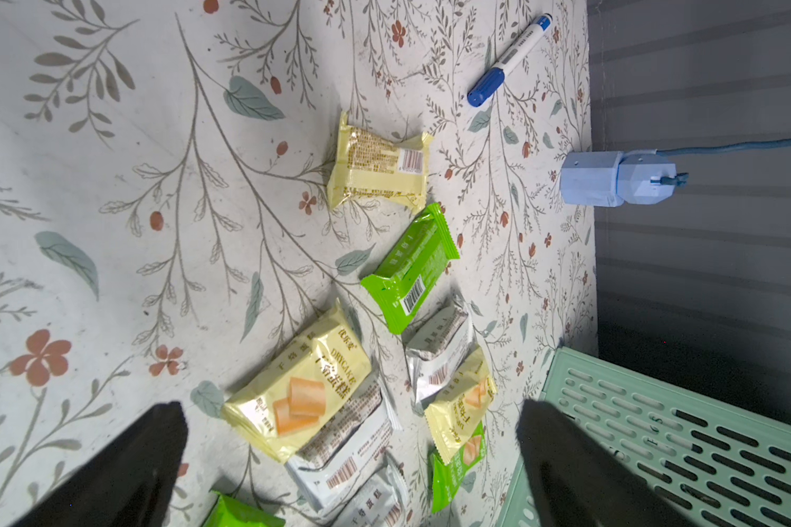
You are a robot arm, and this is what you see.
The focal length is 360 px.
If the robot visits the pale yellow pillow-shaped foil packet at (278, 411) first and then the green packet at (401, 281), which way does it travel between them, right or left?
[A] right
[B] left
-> A
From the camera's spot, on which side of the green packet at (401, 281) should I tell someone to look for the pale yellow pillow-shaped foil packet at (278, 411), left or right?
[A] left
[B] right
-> A
